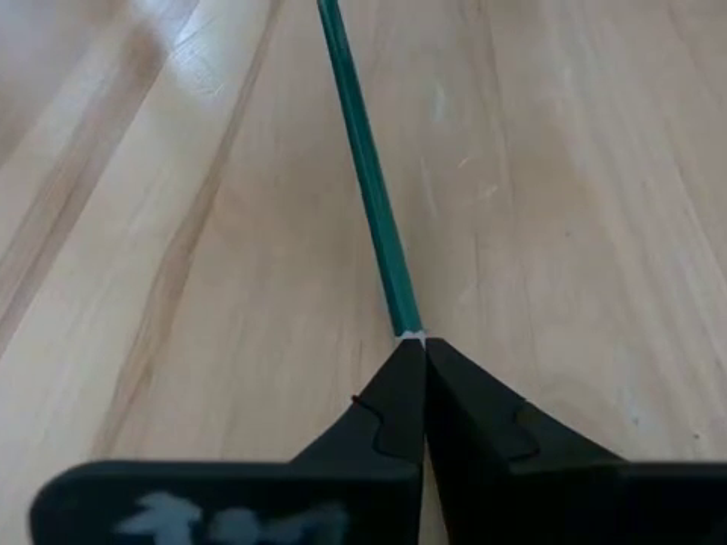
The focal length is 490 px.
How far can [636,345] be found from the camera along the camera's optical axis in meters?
0.108

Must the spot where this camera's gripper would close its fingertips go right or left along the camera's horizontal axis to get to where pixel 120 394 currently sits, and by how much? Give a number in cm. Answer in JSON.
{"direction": "left", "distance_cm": 7.2}

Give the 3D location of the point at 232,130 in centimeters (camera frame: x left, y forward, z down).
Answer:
(4.8, 18.0, -5.2)

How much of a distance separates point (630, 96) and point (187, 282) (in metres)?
0.151

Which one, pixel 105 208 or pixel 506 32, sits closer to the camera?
pixel 105 208

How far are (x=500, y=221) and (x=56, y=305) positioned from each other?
0.128 meters

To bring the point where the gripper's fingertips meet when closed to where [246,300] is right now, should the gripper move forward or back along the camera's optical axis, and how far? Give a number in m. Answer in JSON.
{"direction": "forward", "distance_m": 0.023}

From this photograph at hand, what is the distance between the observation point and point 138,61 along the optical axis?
0.223 meters

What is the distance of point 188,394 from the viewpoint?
0.118 meters

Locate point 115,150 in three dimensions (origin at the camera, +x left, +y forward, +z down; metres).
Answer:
(0.092, 0.183, -0.045)

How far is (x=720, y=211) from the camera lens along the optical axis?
0.126 meters

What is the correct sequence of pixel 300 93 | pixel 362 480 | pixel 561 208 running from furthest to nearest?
1. pixel 300 93
2. pixel 561 208
3. pixel 362 480

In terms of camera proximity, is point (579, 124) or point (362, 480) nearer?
point (362, 480)

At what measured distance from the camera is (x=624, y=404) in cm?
10.1

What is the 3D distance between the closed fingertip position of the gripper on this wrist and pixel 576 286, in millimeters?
44

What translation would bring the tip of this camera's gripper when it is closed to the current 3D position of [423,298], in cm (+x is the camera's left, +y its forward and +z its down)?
(-0.2, 1.5, -1.2)

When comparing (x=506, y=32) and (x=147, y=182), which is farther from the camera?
(x=506, y=32)

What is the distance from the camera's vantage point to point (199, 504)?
0.035m

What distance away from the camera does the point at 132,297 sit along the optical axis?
5.46 inches

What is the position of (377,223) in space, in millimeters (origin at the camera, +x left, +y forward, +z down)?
(-4, 137, -14)

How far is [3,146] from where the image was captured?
197mm

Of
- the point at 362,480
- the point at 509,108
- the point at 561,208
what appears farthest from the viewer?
the point at 509,108

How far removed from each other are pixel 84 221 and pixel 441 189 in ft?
0.382

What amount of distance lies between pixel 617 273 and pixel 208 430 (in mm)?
105

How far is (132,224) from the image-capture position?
0.516 feet

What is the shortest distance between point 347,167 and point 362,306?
2.12 inches
